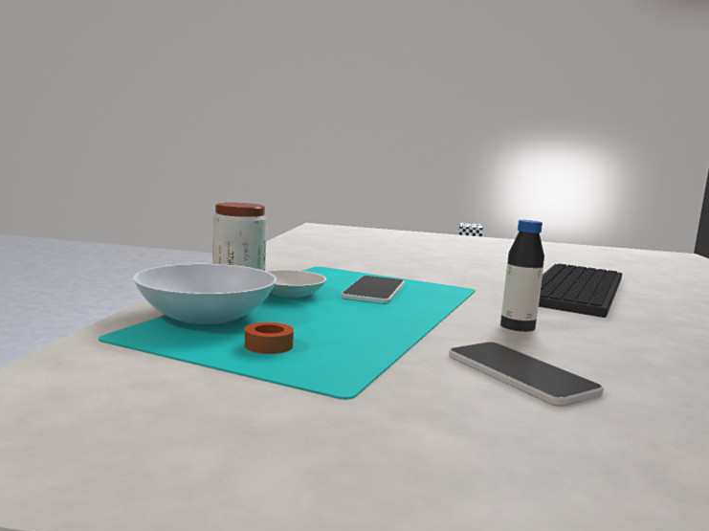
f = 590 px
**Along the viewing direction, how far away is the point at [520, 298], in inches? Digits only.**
29.8

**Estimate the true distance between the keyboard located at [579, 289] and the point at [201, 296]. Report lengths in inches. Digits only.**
24.6

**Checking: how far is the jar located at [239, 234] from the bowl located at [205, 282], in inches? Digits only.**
5.3

